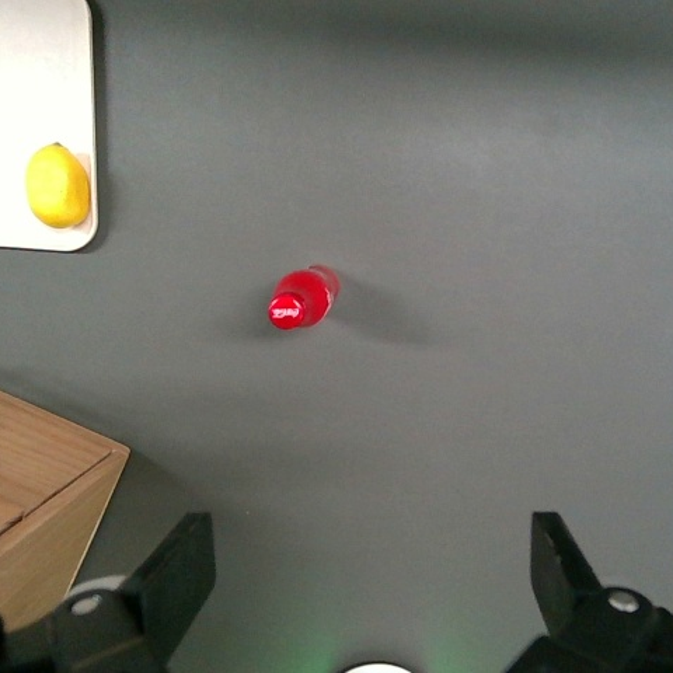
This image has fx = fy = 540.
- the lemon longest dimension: 8 cm
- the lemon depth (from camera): 53 cm
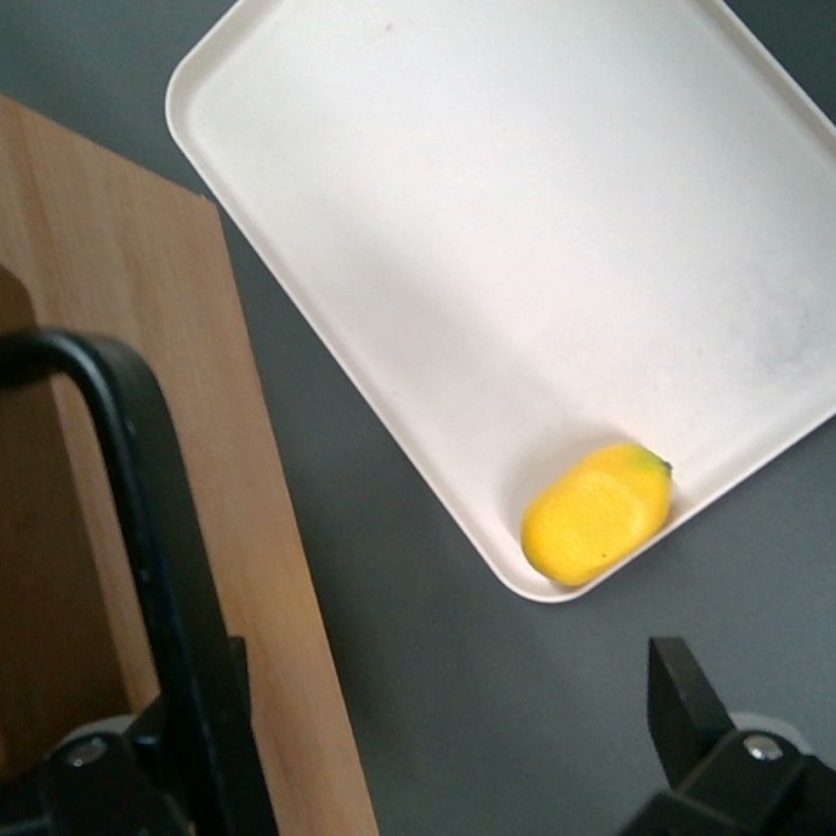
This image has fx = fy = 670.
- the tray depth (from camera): 35 cm
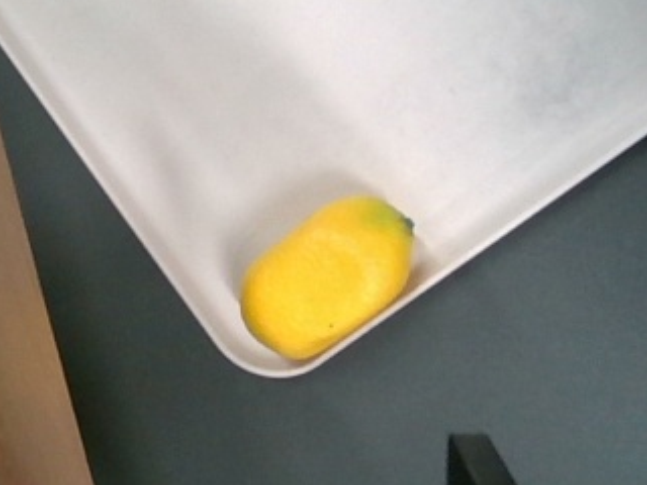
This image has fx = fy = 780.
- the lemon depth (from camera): 31 cm
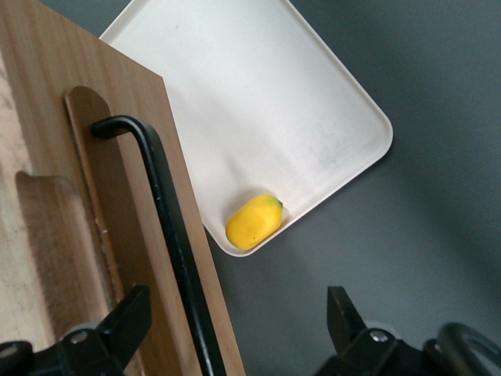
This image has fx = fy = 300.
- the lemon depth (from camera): 36 cm
